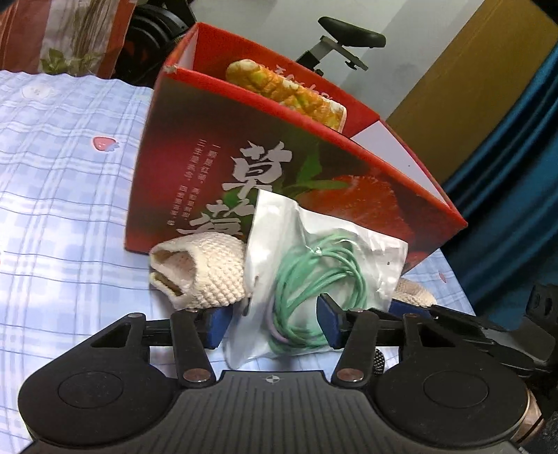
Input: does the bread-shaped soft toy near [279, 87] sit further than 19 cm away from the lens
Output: yep
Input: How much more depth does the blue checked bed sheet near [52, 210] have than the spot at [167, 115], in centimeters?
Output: 4.5 cm
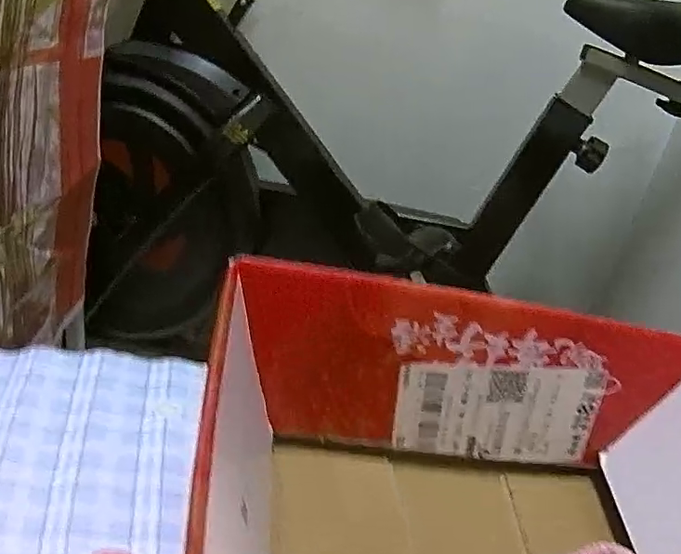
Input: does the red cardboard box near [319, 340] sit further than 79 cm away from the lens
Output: nope
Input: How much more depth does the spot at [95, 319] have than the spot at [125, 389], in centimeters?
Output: 74.9 cm
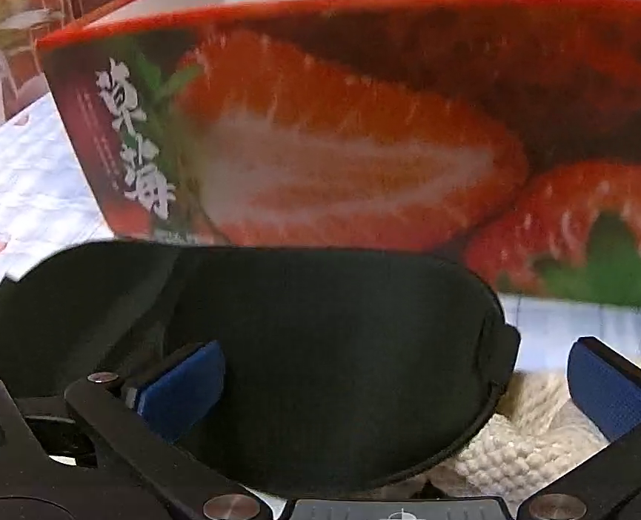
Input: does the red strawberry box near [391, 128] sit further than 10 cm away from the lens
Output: yep
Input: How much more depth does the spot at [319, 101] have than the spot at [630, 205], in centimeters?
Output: 2.8 cm
